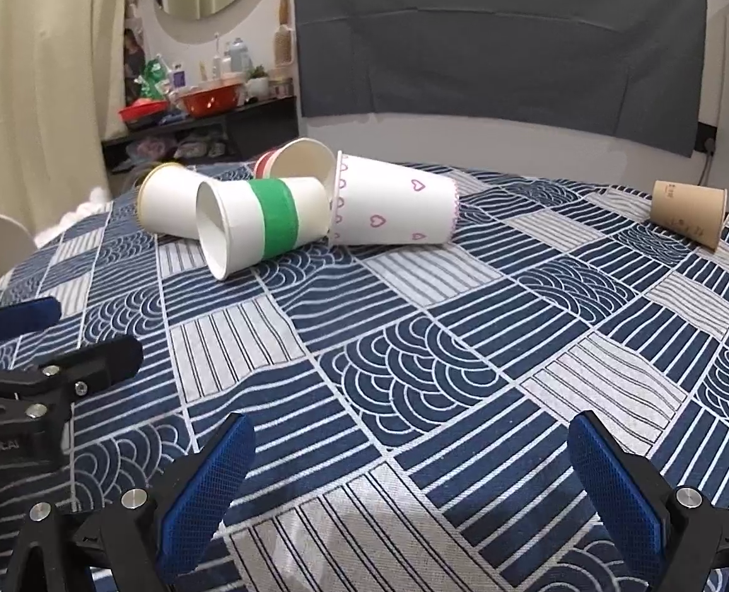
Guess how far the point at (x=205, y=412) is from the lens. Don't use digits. seventeen centimetres
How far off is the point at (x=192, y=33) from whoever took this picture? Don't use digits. one hundred two centimetres
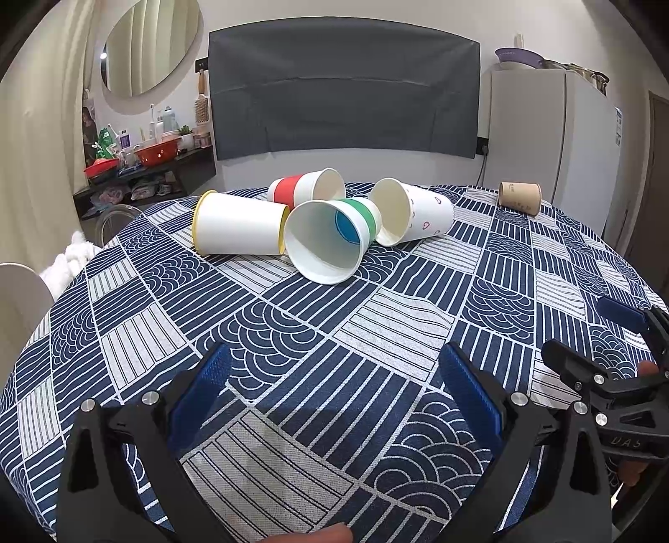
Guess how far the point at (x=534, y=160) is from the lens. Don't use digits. sixty-eight centimetres
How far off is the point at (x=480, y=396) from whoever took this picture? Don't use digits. seven centimetres
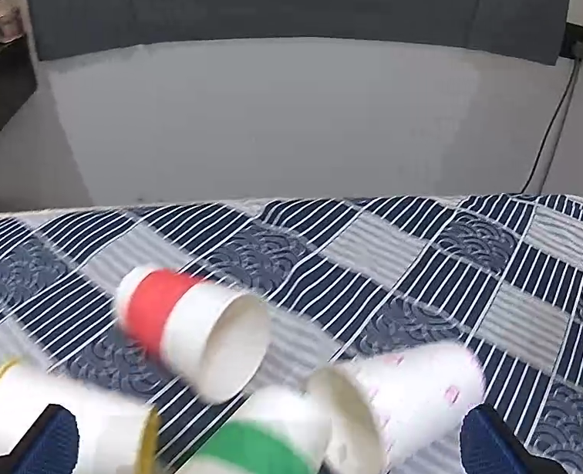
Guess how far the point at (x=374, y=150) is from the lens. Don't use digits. one hundred eight centimetres
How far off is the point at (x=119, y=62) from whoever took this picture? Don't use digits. eighty-nine centimetres
